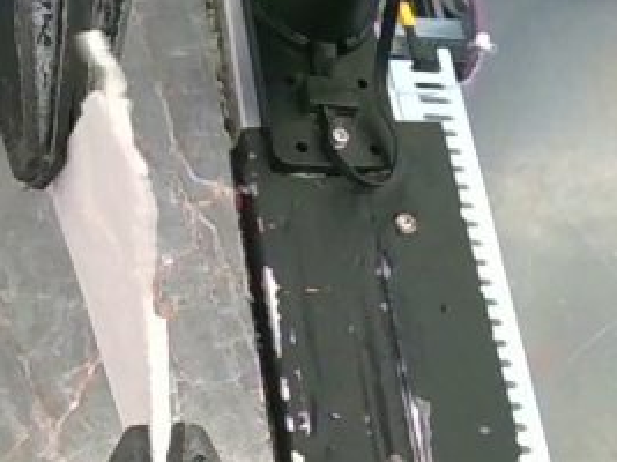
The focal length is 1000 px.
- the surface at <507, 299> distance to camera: 517 mm.
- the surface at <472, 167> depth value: 550 mm.
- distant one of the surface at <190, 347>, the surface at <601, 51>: The surface at <601, 51>.
